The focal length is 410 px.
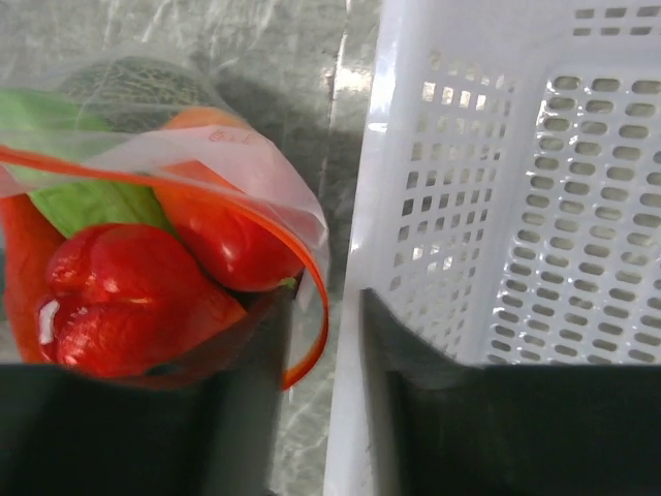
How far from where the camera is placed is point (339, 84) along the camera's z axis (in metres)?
0.254

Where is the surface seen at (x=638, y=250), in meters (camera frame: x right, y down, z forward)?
(0.143, 0.002, 0.191)

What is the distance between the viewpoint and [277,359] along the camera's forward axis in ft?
0.354

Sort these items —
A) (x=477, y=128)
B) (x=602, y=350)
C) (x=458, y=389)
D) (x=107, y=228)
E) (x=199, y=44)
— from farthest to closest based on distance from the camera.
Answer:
1. (x=199, y=44)
2. (x=602, y=350)
3. (x=477, y=128)
4. (x=107, y=228)
5. (x=458, y=389)

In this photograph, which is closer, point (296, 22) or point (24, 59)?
point (296, 22)

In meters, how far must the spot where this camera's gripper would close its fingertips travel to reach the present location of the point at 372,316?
0.041

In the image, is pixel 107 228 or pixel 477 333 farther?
pixel 477 333

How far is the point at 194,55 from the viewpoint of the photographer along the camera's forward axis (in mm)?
307

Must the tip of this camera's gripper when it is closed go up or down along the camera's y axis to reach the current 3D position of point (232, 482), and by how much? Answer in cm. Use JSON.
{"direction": "down", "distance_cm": 2.5}

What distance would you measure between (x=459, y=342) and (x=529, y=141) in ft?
0.362

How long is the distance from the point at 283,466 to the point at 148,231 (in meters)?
0.297

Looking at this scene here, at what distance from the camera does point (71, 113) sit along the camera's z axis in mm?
180

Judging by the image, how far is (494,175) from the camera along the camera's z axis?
0.637 ft

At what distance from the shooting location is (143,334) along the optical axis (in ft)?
0.426

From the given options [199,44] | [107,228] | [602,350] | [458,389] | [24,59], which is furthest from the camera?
[24,59]

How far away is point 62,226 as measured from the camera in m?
0.175

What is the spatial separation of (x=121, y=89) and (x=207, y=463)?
200 mm

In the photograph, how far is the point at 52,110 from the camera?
178 mm

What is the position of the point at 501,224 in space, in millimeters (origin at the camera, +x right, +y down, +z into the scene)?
(87, -11, 216)

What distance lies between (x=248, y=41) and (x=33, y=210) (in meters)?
0.178

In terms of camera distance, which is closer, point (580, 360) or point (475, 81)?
point (475, 81)

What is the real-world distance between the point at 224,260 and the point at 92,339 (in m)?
0.051

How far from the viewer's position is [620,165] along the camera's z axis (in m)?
0.188

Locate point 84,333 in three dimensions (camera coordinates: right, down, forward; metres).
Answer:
(-0.079, 0.027, 0.125)

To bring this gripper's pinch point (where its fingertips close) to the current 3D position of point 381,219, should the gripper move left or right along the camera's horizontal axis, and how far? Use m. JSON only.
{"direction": "right", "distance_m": 0.019}

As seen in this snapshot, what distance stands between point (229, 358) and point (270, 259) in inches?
3.23

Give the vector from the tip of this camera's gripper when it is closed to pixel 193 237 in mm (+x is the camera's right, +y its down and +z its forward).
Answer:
(-52, -22, 11)
